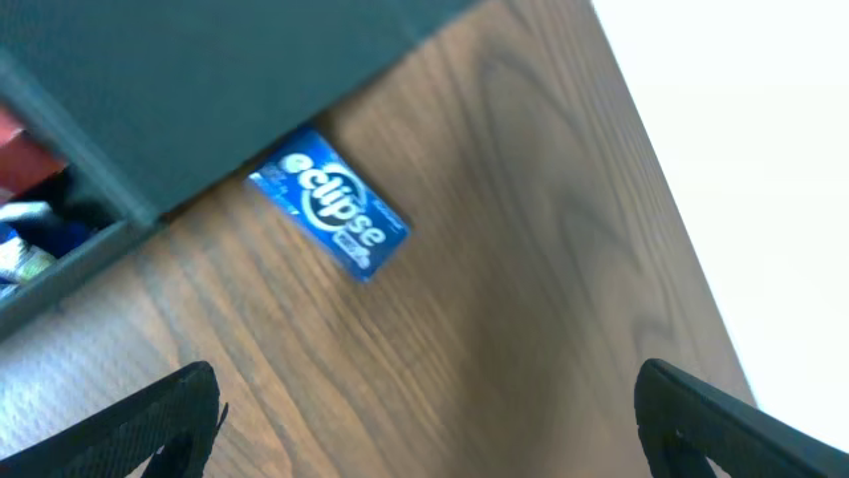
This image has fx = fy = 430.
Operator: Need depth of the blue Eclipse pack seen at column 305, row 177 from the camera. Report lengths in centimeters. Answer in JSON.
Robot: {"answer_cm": 21}
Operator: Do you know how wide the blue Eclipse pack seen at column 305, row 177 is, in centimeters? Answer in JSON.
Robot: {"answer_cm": 4}
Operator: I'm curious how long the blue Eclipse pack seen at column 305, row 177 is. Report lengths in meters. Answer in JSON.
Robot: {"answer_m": 0.08}
